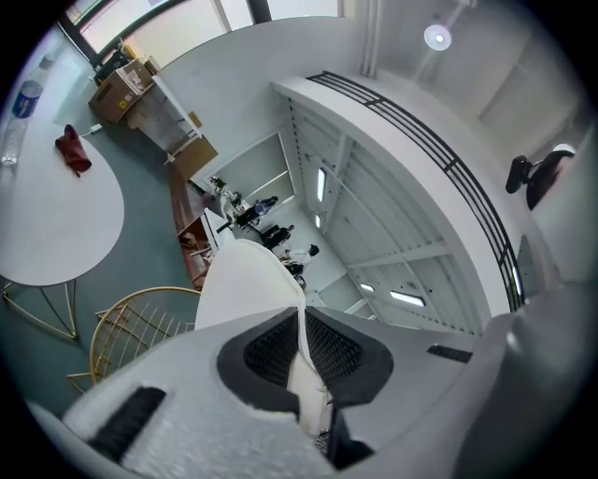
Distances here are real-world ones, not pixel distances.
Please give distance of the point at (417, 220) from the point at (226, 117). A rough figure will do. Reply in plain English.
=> Best guess: 3.7m.
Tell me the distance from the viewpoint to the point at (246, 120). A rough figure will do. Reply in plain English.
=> About 2.3m from the camera.
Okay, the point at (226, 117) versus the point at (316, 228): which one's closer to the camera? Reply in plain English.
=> The point at (226, 117) is closer.
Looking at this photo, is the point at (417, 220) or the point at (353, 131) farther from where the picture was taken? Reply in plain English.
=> The point at (417, 220) is more distant.
